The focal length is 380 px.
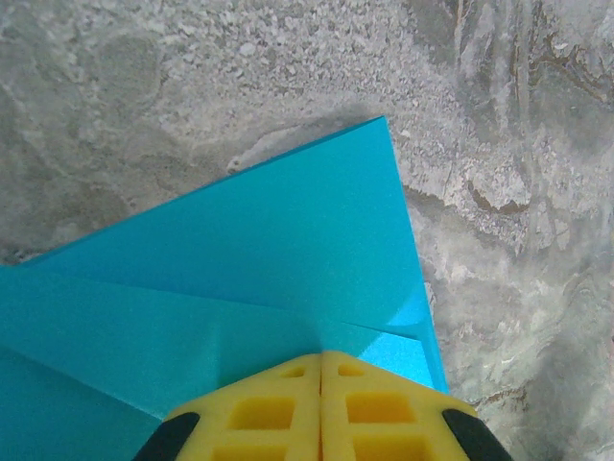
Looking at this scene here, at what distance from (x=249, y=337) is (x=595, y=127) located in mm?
182

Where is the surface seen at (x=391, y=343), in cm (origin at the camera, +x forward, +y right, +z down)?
(10.6, 2.3, 3.2)

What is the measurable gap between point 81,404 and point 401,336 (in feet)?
0.258

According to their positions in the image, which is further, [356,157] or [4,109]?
[356,157]

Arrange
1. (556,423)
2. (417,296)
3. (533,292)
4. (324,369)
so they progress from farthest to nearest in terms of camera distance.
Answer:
(556,423), (533,292), (417,296), (324,369)

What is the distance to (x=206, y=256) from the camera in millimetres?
76

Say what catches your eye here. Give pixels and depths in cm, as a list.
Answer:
- paper (288, 250): 8.5 cm

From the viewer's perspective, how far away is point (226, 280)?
0.258ft

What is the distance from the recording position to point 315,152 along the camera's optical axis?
8.6 cm

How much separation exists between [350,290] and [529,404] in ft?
0.398

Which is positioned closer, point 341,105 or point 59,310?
point 59,310

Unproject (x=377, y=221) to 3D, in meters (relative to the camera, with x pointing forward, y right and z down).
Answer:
(0.099, 0.017, -0.003)

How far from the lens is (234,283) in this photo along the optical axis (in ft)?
0.261

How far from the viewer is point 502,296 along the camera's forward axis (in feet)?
0.458

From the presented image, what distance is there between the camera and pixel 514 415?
154mm

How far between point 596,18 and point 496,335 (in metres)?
0.142

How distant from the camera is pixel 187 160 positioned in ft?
0.237

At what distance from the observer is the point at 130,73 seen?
0.065 meters
